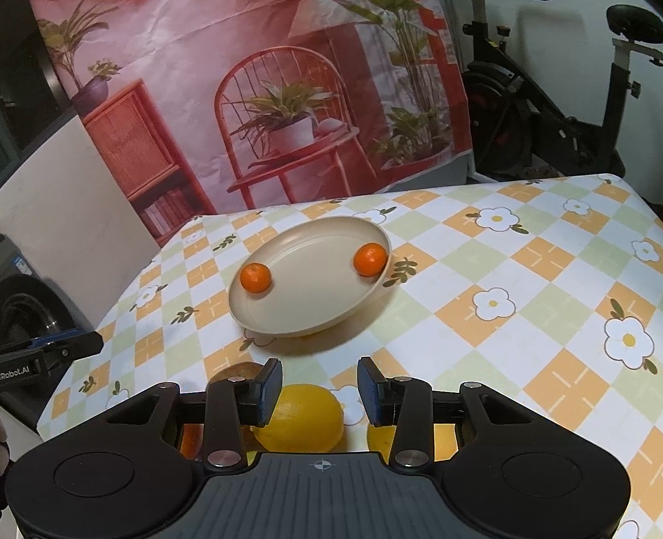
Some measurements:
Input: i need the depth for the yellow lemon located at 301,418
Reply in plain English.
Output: The yellow lemon located at 301,418 sits about 7.3 in away.
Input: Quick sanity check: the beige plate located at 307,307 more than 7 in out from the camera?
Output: Yes
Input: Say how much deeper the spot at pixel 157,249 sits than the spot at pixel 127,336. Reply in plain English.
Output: 29.8 in farther.
